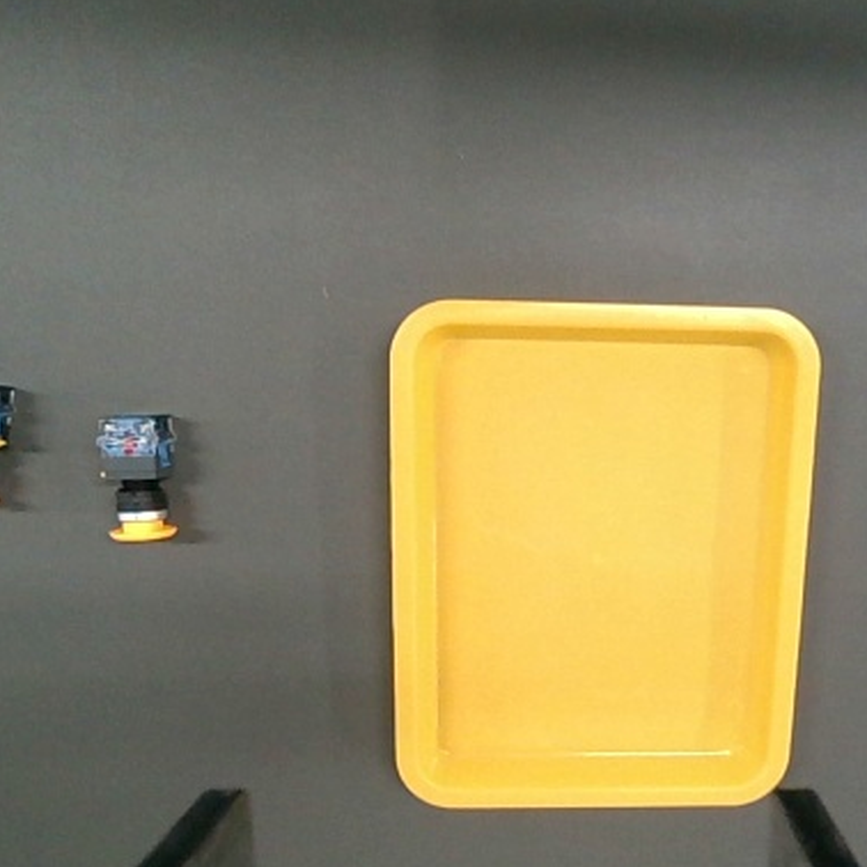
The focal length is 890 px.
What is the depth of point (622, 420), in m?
0.578
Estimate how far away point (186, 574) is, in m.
0.590
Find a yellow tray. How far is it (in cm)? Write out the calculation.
Location: (604, 459)
Edges: (604, 306), (604, 806)
Size in the image = 806 - 306 = 500 px
Actual size ~ 33.4 cm
Distance = focal length * actual size / size in the image = 890 * 33.4 / 500 = 59.5 cm
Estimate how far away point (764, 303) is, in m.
0.571
